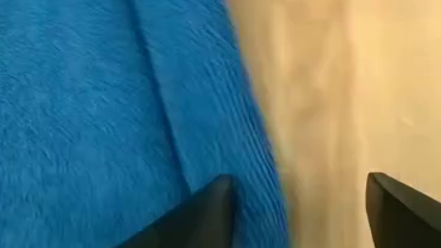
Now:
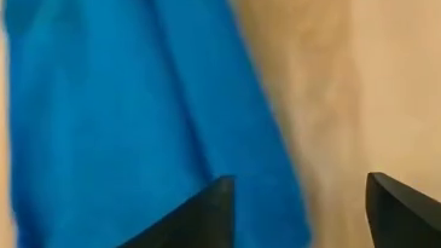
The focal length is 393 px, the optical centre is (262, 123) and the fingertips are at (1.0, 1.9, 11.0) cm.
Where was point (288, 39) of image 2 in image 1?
[274, 4]
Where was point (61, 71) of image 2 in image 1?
out of view
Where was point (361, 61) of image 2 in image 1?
[357, 42]
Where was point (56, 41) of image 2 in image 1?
out of view
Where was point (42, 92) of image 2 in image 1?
out of view
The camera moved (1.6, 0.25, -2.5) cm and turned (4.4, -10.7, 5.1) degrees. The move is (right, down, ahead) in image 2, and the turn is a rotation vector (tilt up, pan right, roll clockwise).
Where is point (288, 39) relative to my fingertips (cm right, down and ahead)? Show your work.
Same point in image 1: (274, 4)
Lens distortion: small
Without the rotation = (274, 4) rotated by (-4.4, 10.7, -5.1) degrees = (338, 30)
Disparity in x = 338 - 288 = 50 px
Pixels from centre = 338 - 262 = 76 px
Depth = (focal length * move right - pixels from centre * move ahead) / disparity = (393 * 1.6 - 76 * (-2.5)) / 50 = (628.8 - (-190)) / 50 = 818.8 / 50 = 16.4 cm
Right of the camera = (x - centre x) * depth / focal length = (288 - 262) * 16.4 / 393 = 1.1 cm
Down from the camera = (y - centre y) * depth / focal length = (39 - 123) * 16.4 / 393 = -3.5 cm
From the fingertips = (right, down, depth) - fingertips = (1.1, -3.5, 16.4) - (1.0, 1.9, 11.0) = (0.1, -5.4, 5.4) cm
Is that point where the fingertips would close? no
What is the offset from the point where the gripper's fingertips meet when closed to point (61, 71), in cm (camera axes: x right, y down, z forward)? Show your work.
Same point in image 1: out of view, so can't triangulate
Estimated depth ≈ 17.6 cm
Right of the camera = (x - centre x) * depth / focal length = (61 - 262) * 17.6 / 393 = -9.0 cm
Down from the camera = (y - centre y) * depth / focal length = (71 - 123) * 17.6 / 393 = -2.3 cm
From the fingertips = (right, down, depth) - fingertips = (-9.0, -2.3, 17.6) - (1.0, 1.9, 11.0) = (-10.0, -4.2, 6.6) cm
Is that point where the fingertips would close? no
